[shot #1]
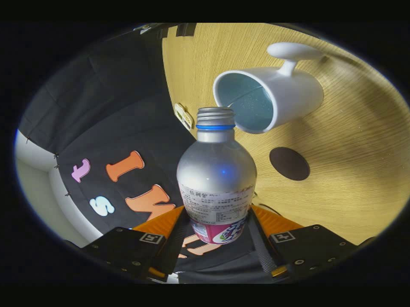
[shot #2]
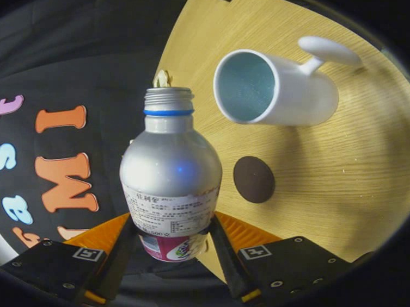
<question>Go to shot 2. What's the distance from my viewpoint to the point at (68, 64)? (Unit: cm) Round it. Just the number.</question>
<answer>55</answer>
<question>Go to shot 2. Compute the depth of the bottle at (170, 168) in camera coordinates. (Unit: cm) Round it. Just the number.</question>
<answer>9</answer>
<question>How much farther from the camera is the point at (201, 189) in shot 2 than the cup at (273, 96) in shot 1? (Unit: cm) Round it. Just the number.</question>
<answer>2</answer>
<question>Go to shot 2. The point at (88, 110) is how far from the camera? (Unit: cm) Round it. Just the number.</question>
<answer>61</answer>
